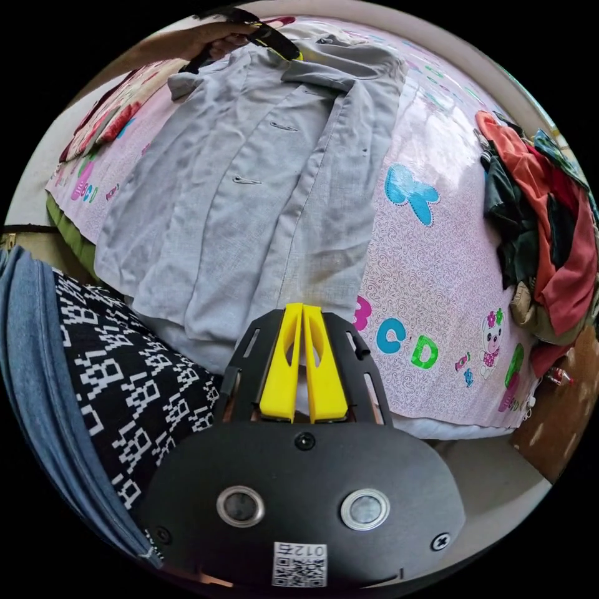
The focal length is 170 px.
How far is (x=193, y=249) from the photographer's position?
191mm

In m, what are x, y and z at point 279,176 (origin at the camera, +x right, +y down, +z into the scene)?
(-0.027, -0.159, 0.185)

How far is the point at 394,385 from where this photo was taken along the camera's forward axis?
225 millimetres

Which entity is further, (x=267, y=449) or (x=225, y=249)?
(x=225, y=249)

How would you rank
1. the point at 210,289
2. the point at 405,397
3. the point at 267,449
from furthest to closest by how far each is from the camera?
the point at 405,397
the point at 210,289
the point at 267,449

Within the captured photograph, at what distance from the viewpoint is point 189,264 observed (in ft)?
0.623

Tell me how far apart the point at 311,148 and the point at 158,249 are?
0.253 meters

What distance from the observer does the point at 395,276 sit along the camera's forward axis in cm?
21.7

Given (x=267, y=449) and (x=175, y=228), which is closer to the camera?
(x=267, y=449)

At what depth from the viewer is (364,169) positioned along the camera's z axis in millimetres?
179

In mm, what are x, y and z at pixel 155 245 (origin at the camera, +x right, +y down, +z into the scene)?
(-211, -84, 191)

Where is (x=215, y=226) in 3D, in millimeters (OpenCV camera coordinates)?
(-105, -95, 187)

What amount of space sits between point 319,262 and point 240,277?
88mm

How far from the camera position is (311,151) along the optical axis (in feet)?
0.601

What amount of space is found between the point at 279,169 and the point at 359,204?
0.364ft

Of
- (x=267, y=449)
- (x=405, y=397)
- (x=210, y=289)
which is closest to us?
(x=267, y=449)

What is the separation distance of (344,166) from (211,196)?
177 mm

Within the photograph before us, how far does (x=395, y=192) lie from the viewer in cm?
20.6

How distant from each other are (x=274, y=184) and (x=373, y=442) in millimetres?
245

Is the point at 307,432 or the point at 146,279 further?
the point at 146,279

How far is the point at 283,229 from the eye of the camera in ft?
0.600

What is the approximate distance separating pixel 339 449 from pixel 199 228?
0.819ft

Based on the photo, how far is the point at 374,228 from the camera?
209mm
